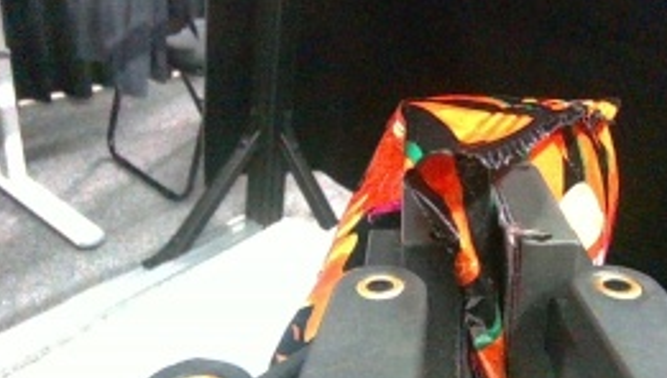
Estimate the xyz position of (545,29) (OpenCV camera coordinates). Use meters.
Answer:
(0.438, -0.331, 1.096)

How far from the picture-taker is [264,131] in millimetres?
1450

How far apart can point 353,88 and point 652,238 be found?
30.86 inches

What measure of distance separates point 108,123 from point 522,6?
5.039 ft

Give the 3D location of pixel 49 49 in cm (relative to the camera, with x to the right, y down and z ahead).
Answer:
(-99.4, -49.6, 212.0)

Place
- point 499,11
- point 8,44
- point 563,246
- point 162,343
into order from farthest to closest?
point 8,44 → point 499,11 → point 162,343 → point 563,246

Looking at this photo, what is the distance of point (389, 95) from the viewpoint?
1.358 m

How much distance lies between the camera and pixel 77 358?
42.5 cm

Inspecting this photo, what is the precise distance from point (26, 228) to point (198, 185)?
1.520 ft

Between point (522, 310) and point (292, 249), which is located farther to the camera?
point (292, 249)

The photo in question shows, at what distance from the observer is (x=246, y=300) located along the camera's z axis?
19.38 inches

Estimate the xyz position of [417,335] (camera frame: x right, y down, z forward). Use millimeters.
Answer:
(10, 17, 65)

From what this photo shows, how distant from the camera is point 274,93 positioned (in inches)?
55.13

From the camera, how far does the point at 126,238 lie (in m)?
1.549

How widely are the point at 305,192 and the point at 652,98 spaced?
852mm

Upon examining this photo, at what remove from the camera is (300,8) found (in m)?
1.378

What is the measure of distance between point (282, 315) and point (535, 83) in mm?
882

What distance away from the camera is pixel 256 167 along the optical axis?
1.505m

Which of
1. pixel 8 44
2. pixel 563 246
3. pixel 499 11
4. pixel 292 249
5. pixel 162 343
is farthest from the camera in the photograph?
pixel 8 44

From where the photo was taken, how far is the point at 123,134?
6.697ft

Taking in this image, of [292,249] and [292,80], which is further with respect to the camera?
[292,80]

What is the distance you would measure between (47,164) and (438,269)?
194.3 cm

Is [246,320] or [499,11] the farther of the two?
[499,11]
